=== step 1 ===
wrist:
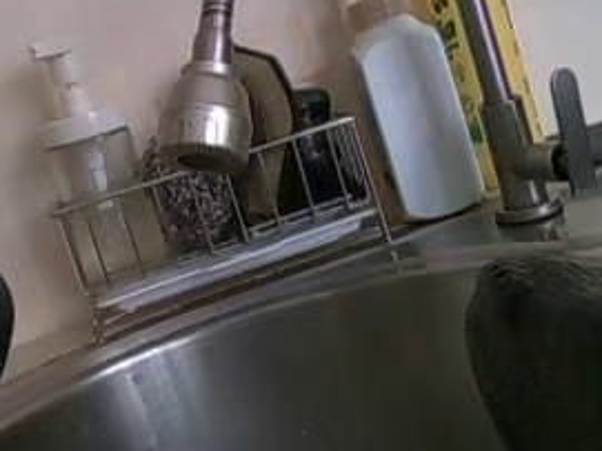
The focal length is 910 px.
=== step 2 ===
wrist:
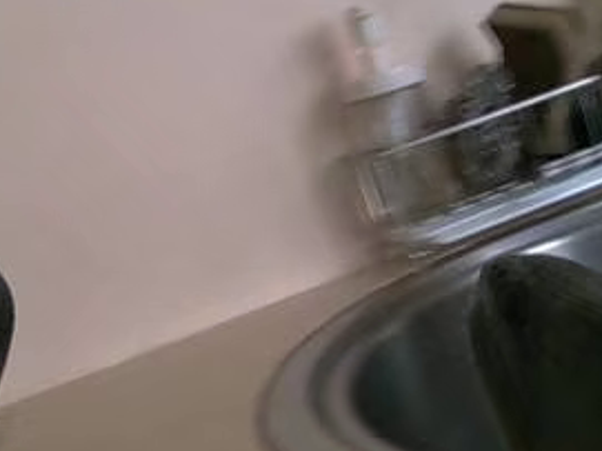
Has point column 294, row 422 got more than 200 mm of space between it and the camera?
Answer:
Yes.
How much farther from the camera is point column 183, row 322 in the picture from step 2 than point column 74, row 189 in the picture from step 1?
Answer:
87 mm.
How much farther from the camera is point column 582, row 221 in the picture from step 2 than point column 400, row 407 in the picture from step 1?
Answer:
94 mm.
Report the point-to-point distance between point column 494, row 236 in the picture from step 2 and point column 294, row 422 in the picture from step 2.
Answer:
249 mm.
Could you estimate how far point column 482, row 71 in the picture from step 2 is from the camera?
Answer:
653 mm.
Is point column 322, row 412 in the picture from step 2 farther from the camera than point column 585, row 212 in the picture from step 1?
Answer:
No.
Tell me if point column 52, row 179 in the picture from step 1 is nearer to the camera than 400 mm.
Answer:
No.
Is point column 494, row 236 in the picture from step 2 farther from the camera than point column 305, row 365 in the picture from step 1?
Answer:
Yes.
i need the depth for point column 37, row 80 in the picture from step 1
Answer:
589 mm.
